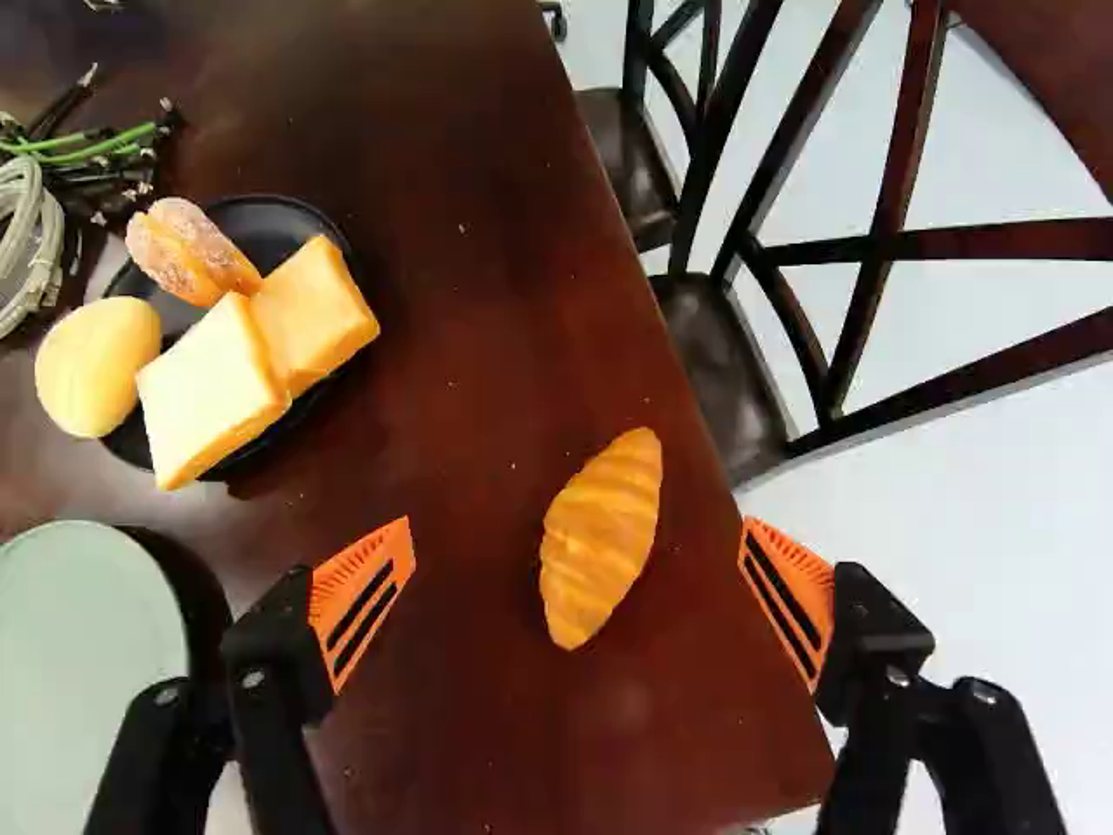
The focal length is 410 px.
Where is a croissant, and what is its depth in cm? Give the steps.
Position in the image: (604, 538)
Opposite edges: (582, 645), (612, 440)
Size in the image = √((612 - 582)² + (645 - 440)²) = 207 px
True size ≈ 12.7 cm
Depth = focal length · true size / size in the image = 410 · 12.7 / 207 = 25.2 cm
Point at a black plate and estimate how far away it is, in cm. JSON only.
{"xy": [280, 216], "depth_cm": 36.3}
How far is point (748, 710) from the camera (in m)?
0.248
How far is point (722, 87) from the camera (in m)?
0.525
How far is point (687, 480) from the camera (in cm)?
28.6
